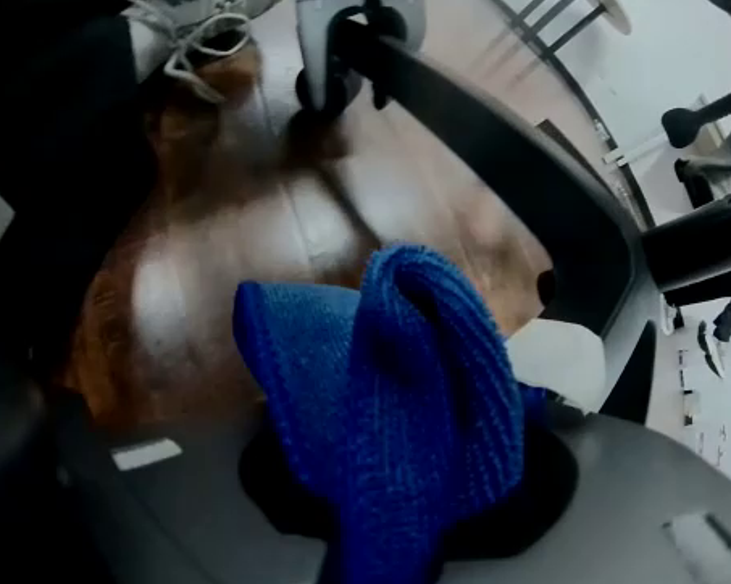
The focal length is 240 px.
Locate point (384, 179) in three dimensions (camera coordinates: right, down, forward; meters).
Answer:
(0.018, -0.118, 0.240)

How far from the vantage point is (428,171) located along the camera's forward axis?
0.267m

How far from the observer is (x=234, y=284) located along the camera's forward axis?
0.173 meters

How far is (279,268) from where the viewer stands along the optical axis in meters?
0.187

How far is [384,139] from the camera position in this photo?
254 millimetres

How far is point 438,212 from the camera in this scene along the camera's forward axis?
0.258m

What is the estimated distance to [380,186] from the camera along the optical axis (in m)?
0.236

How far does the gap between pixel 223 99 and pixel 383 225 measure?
20.5 cm

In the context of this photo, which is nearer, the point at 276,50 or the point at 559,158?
the point at 559,158

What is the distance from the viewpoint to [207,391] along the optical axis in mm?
153

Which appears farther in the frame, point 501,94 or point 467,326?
point 501,94

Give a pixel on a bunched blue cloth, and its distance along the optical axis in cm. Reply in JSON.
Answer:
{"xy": [384, 400], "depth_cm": 6.4}

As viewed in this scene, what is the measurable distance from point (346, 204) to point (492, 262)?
7.56 inches

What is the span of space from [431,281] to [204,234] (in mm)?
179

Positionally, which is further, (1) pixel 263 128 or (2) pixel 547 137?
(1) pixel 263 128

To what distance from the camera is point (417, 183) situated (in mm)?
257

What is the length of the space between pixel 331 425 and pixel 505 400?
0.151 ft

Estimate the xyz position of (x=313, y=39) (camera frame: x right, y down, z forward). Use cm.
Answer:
(-4.9, -18.3, 12.7)
